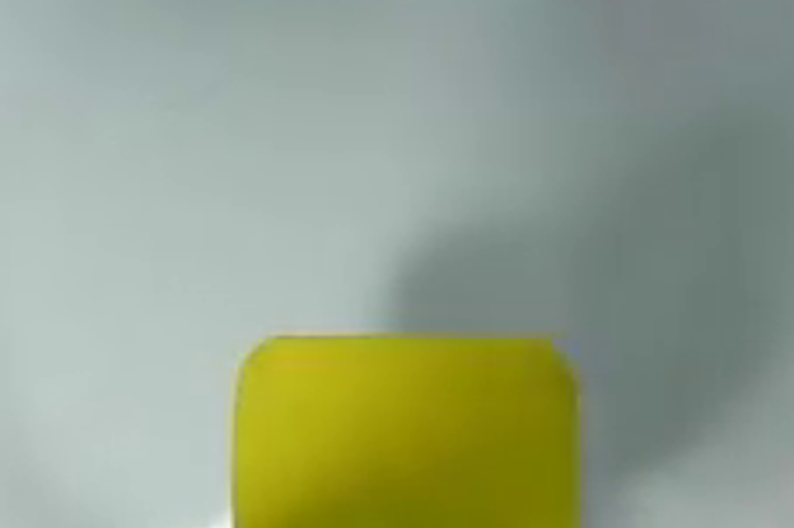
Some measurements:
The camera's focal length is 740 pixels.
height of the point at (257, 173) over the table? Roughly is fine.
0cm

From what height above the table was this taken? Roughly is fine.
18cm

